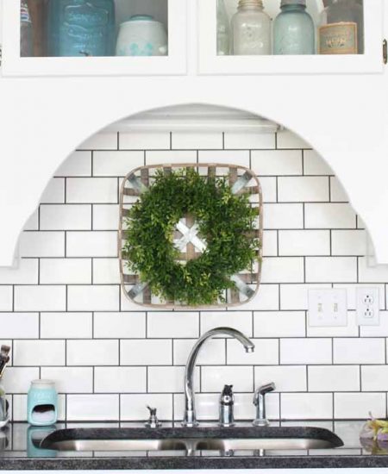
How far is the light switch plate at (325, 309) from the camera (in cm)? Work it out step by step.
Opposite edges: (307, 306), (347, 306)
Real size ≈ 11.3 cm
Size in the image = 347 - 307 = 40 px
Focal length ≈ 830 px
Depth = focal length * real size / size in the image = 830 * 11.3 / 40 = 234.5 cm
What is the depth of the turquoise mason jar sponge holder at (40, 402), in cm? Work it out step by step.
Opposite edges: (42, 380), (42, 426)
Real size ≈ 12.8 cm
Size in the image = 426 - 380 = 46 px
Depth = focal length * real size / size in the image = 830 * 12.8 / 46 = 231.0 cm
